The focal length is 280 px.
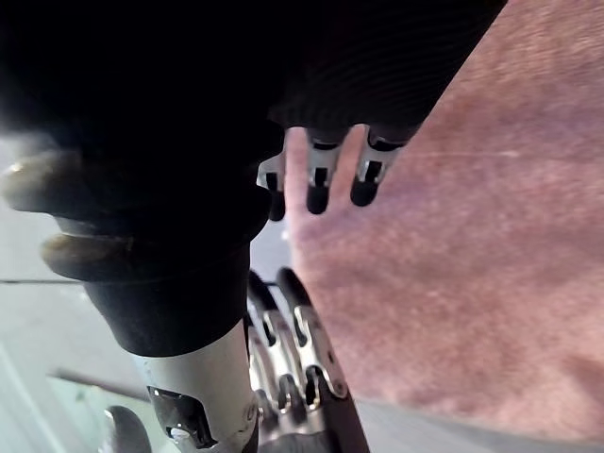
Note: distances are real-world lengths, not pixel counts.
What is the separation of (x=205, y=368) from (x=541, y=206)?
0.237m

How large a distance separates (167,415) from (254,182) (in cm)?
7.0

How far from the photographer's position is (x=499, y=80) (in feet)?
0.597

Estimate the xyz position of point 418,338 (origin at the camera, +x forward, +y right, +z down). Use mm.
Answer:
(248, 106, 85)

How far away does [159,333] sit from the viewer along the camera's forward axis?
0.227 ft

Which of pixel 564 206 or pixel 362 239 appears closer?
pixel 564 206

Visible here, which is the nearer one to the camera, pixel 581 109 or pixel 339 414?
pixel 339 414

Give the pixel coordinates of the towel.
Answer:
(473,283)

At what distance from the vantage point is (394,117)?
8.0 centimetres

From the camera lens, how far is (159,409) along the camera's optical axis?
0.082 metres

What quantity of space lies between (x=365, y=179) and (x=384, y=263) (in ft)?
0.406

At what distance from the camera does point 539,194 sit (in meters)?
0.198

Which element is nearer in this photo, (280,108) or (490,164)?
(280,108)

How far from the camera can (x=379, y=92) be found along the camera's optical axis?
0.219 ft

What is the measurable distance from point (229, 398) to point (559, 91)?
9.54 inches

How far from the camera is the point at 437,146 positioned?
0.211 metres

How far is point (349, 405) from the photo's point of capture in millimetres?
140

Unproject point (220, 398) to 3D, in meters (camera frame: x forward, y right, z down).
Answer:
(0.086, -0.022, 0.047)
